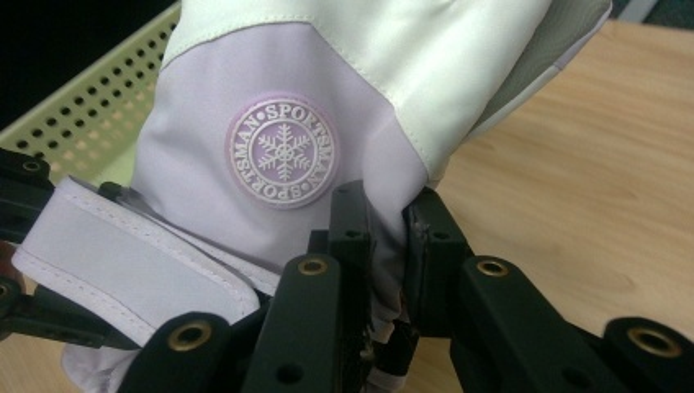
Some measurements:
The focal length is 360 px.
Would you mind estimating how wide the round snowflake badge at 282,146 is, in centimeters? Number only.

2.9

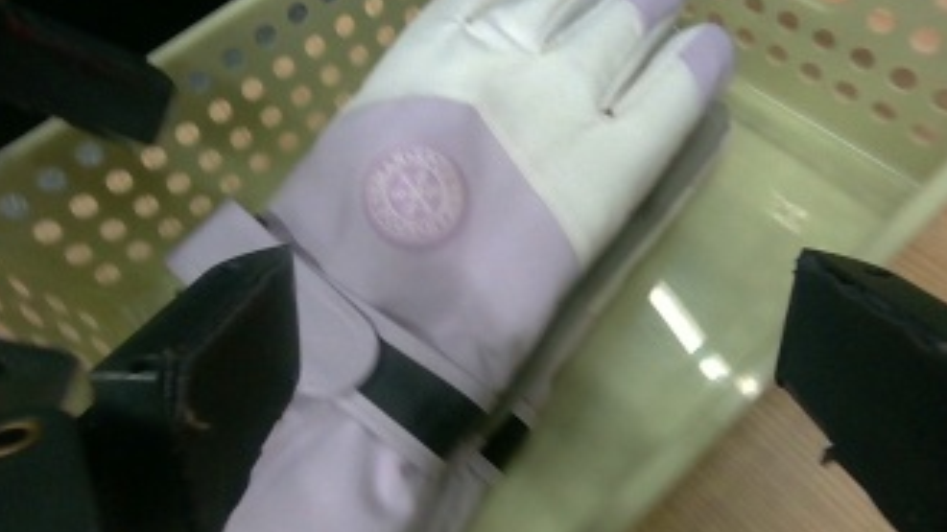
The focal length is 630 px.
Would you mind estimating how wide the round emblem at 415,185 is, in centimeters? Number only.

2.7

